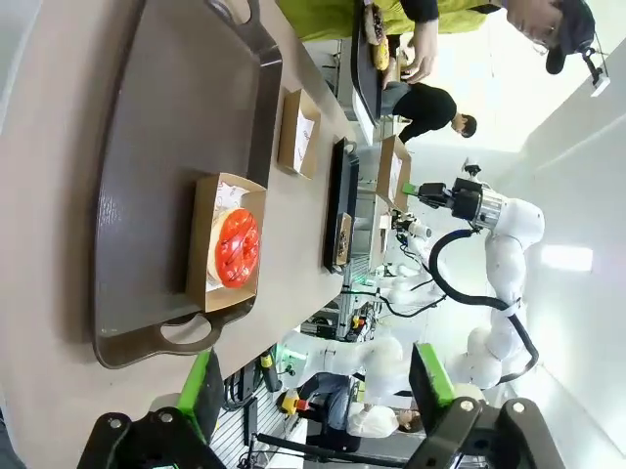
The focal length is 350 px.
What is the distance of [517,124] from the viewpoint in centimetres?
379.3

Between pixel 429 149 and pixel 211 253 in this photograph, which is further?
pixel 429 149

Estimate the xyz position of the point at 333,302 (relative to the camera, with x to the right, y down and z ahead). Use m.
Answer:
(0.155, 0.487, 2.701)

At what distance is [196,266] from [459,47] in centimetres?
441.6

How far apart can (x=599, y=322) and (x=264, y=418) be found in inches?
94.48

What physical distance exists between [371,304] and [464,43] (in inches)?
127.11

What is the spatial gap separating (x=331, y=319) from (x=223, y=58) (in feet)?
8.179

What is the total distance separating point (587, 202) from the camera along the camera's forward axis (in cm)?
230.8

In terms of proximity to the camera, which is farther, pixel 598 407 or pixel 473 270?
pixel 473 270

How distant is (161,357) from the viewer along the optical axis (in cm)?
33.0

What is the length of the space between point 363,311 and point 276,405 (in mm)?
1952

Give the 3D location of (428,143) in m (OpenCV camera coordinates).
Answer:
(1.509, -1.253, 4.342)

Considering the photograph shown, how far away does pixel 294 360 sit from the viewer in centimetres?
111.3

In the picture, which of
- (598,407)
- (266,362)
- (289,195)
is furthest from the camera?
(598,407)

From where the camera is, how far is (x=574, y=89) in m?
2.660

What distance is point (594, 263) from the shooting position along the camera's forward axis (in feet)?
6.975

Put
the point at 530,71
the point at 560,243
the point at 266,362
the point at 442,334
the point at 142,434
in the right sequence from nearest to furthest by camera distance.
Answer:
the point at 142,434, the point at 266,362, the point at 560,243, the point at 530,71, the point at 442,334

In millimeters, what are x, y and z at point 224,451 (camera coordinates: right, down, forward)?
(-228, 548, 781)

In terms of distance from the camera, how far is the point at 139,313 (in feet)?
0.965

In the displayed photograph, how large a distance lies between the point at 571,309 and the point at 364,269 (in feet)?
6.124

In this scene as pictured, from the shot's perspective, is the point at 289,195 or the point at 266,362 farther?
the point at 266,362

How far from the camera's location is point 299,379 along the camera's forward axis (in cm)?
113.6

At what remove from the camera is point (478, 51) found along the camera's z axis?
3501mm
